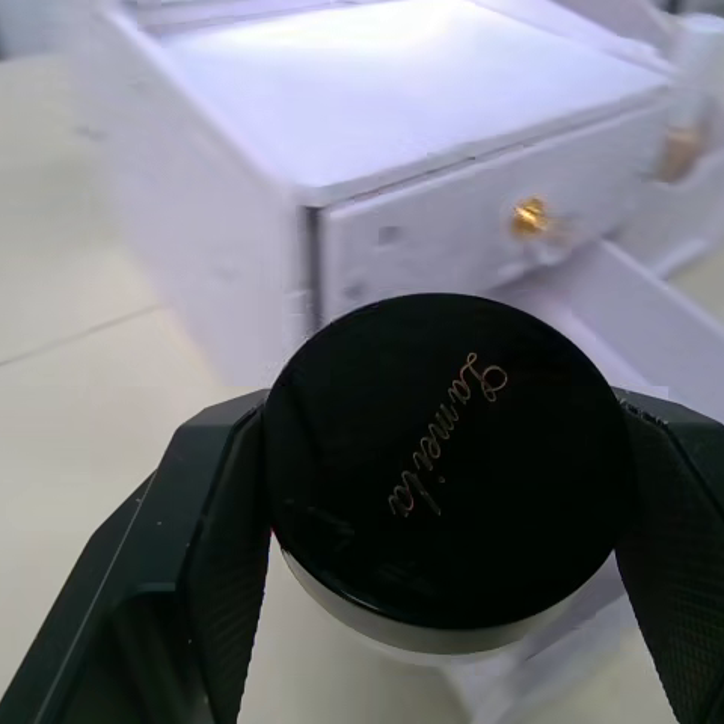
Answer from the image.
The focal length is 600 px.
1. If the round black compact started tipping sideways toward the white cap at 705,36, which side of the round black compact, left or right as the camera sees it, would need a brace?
right
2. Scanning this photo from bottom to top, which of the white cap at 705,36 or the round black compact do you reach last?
the white cap
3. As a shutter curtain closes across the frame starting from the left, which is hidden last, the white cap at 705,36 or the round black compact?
the white cap
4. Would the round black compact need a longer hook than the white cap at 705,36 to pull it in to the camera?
no
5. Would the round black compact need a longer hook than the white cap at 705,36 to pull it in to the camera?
no
